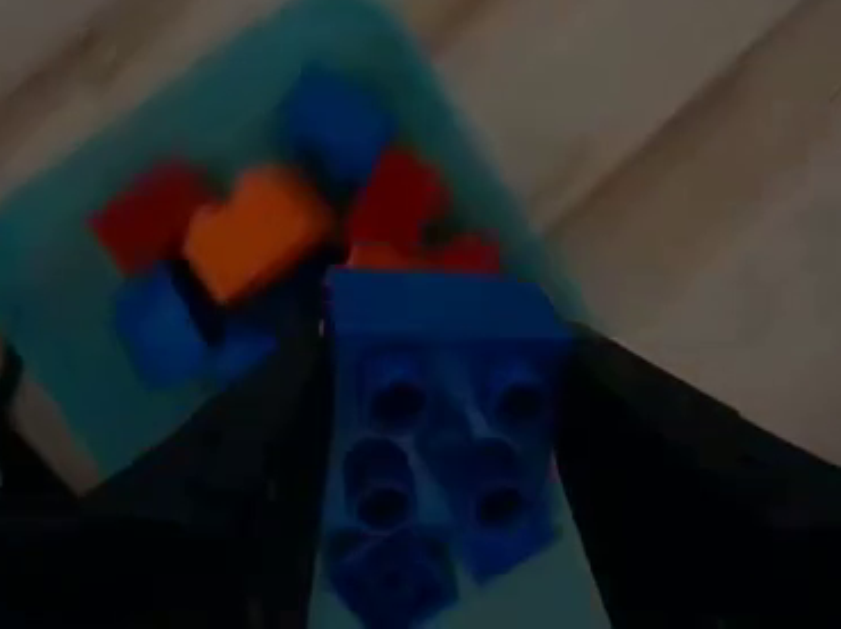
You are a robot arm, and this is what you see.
Operator: Suppose the picture is mirrored top-to-bottom. Is the red block near column 140, row 222 then to the left or right of the blue block near column 338, row 124?
[a] left [b] right
Robot: a
Operator: To grab the blue block near column 338, row 124 from the side while staying clear of the red block near column 140, row 222, approach from its right or left side, camera's view?
[a] left [b] right
Robot: b
